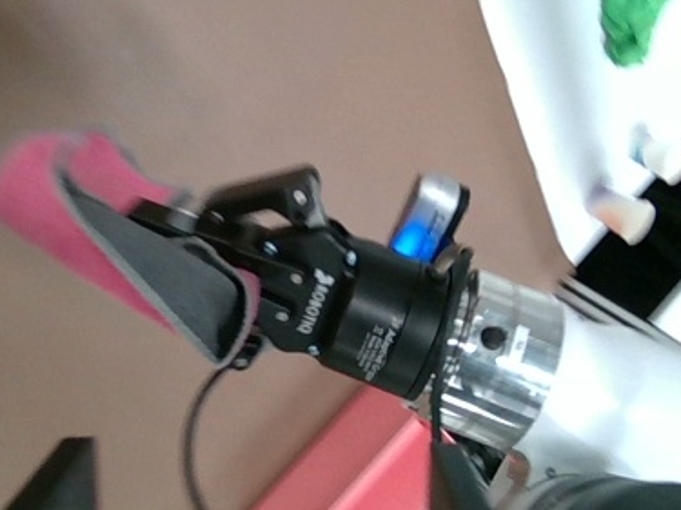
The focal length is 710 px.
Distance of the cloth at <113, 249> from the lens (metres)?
0.304 m or so.
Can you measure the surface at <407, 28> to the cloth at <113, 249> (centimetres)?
Roughly 58.3 cm.
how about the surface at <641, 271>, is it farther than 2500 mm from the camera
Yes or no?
No.
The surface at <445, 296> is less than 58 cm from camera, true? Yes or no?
Yes.
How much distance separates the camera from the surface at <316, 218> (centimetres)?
That's 36.5 cm.
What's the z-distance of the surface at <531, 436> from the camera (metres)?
About 0.368 m from the camera.
